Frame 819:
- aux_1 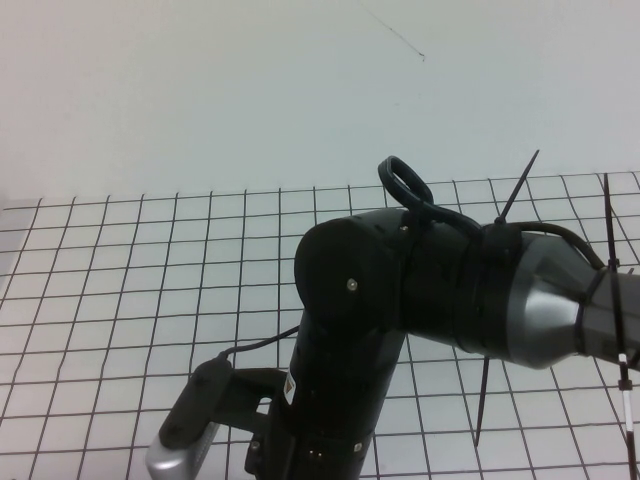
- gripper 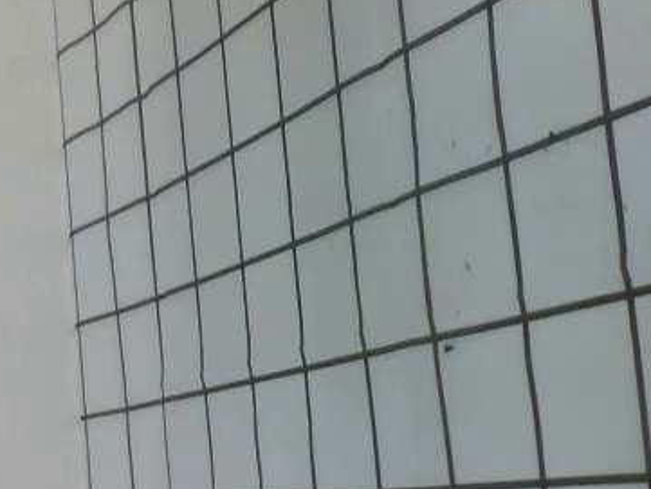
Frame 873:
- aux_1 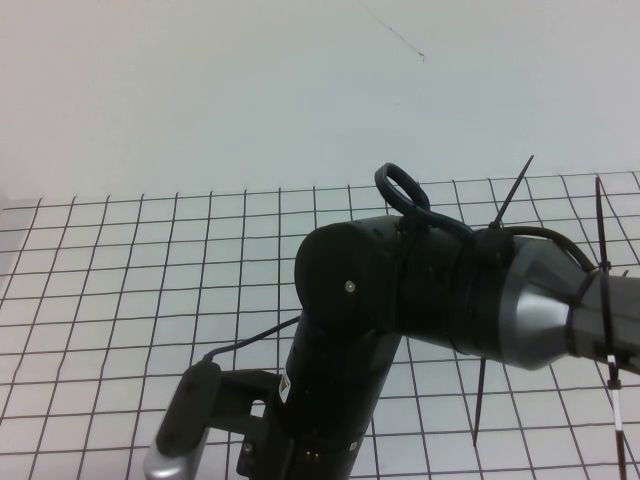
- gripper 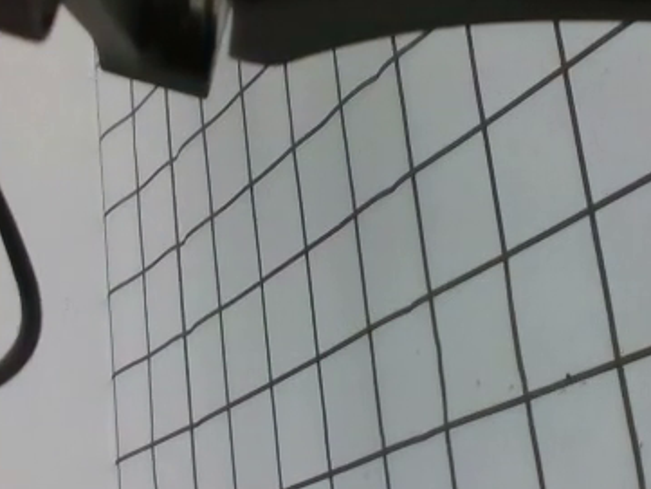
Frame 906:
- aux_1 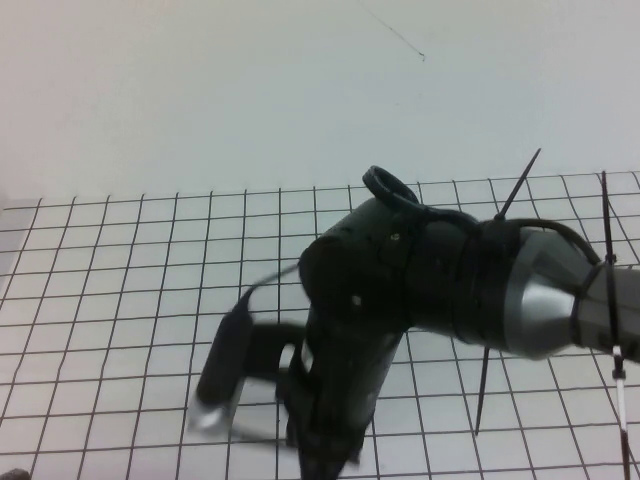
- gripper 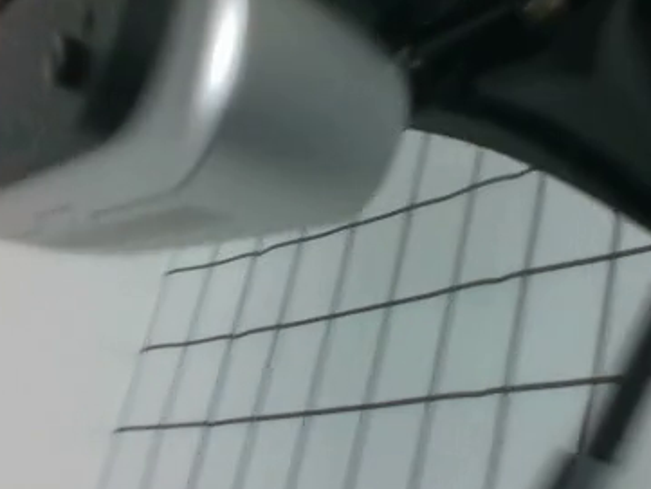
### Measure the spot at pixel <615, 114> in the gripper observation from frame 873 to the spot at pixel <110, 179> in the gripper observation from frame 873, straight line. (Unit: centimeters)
approx. 40.5 centimetres

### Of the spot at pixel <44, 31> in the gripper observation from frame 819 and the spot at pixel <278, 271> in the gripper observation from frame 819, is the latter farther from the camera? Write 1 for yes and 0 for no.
0

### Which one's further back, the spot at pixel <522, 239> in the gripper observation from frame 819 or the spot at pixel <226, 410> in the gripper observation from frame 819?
the spot at pixel <226, 410> in the gripper observation from frame 819

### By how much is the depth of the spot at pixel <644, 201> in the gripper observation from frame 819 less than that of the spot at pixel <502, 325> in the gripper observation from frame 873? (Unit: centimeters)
7.6 centimetres

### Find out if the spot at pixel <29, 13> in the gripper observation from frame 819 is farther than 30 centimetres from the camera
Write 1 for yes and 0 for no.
1

